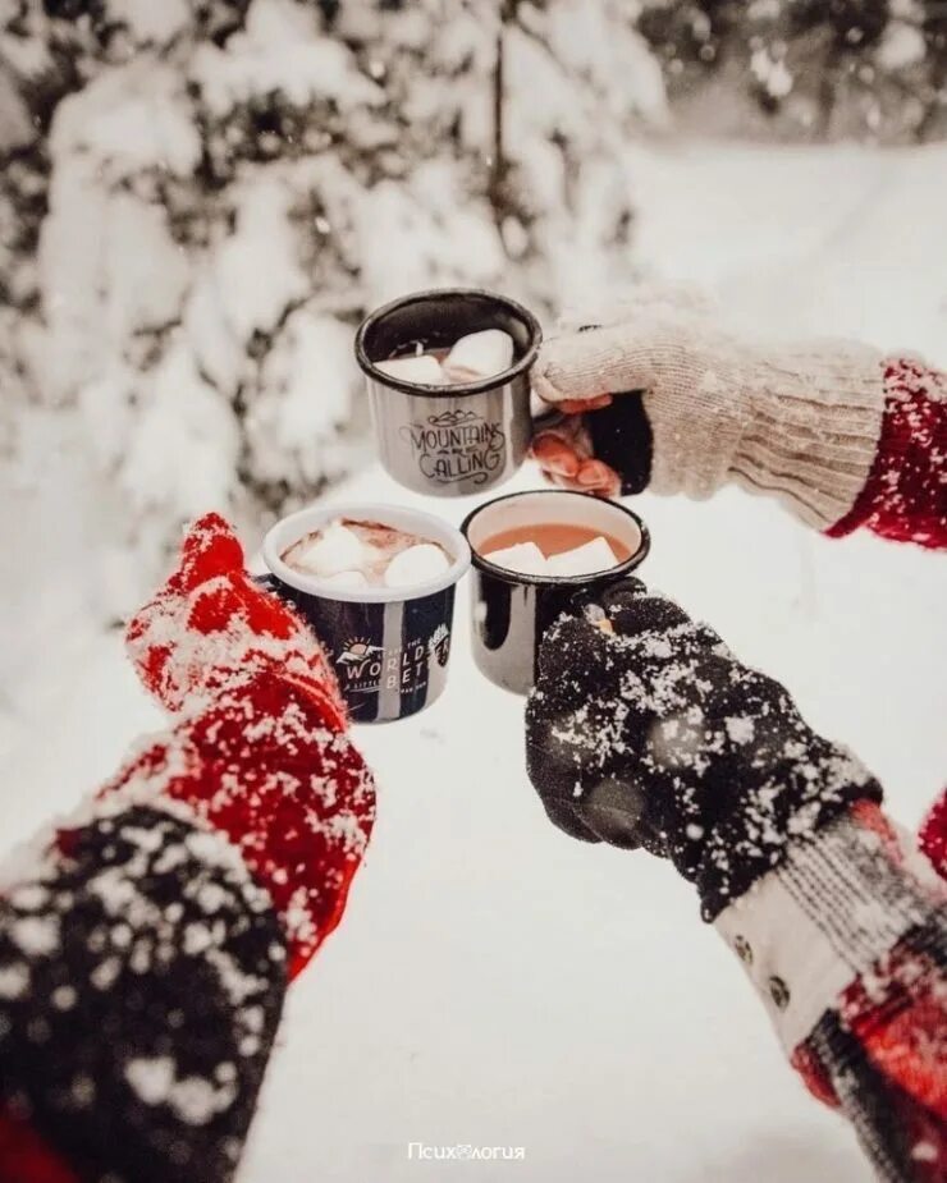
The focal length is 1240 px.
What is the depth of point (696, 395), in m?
0.63
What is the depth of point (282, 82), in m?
0.77
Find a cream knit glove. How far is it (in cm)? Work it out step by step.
Position in the image: (728, 407)
Edges: (541, 356), (874, 448)
Apparent size = sqrt((874 - 541)**2 + (448 - 356)**2) = 345 px
Actual size ~ 17.6 cm
Depth = focal length * actual size / apparent size = 1240 * 17.6 / 345 = 63.3 cm
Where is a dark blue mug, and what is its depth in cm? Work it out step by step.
Position in the image: (375, 619)
Edges: (319, 507), (424, 706)
Apparent size = sqrt((424 - 319)**2 + (706 - 507)**2) = 225 px
Actual size ~ 10.6 cm
Depth = focal length * actual size / apparent size = 1240 * 10.6 / 225 = 58.4 cm
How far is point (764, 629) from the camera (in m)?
0.76
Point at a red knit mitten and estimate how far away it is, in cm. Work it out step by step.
Position in the image: (252, 733)
Edges: (187, 537), (329, 929)
Apparent size = sqrt((329 - 187)**2 + (929 - 537)**2) = 417 px
Actual size ~ 15.3 cm
Depth = focal length * actual size / apparent size = 1240 * 15.3 / 417 = 45.5 cm
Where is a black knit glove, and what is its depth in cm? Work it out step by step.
Position in the image: (677, 746)
Edges: (541, 654), (808, 835)
Apparent size = sqrt((808 - 541)**2 + (835 - 654)**2) = 323 px
Actual size ~ 12.7 cm
Depth = focal length * actual size / apparent size = 1240 * 12.7 / 323 = 48.8 cm
